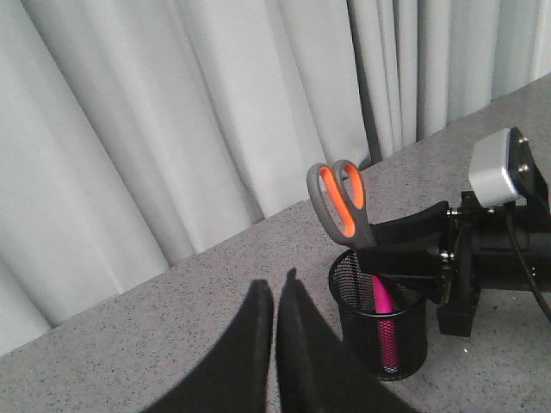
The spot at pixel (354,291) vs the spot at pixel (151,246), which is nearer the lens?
The spot at pixel (354,291).
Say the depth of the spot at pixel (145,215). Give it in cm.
55.3 centimetres.
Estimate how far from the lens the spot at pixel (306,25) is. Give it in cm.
57.3 centimetres.
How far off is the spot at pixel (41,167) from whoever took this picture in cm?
44.0 centimetres.
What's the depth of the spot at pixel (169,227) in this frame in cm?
58.1 centimetres.
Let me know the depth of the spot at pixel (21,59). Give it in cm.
39.5 centimetres.
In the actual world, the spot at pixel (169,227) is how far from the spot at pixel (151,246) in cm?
3.8 centimetres.
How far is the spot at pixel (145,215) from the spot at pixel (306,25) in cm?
33.1 centimetres.
